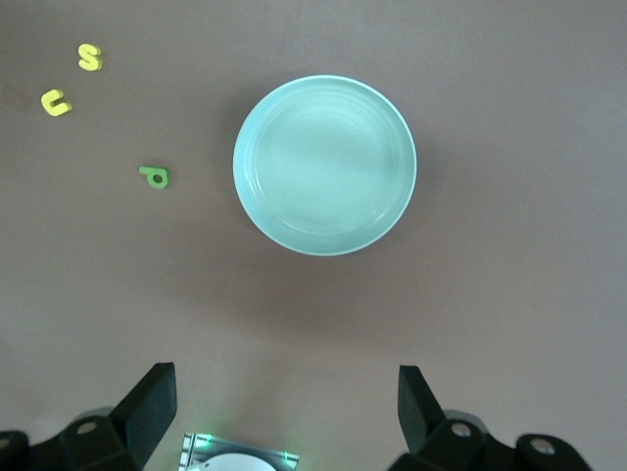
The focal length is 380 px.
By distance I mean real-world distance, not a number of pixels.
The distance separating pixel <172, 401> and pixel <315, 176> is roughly 12.7 inches.
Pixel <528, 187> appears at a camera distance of 17.1 inches.
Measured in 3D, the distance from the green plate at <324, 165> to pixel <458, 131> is 6.0 inches.
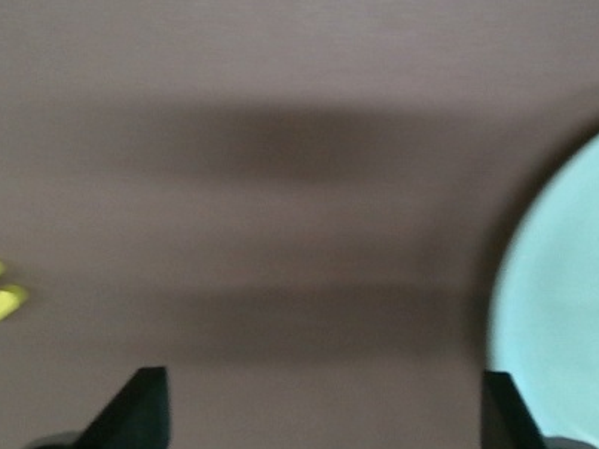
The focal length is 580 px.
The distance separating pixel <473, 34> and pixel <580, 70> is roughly 1.8 inches.
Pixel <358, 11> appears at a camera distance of 8.4 inches.
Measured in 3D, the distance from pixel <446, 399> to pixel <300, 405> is 2.5 inches.
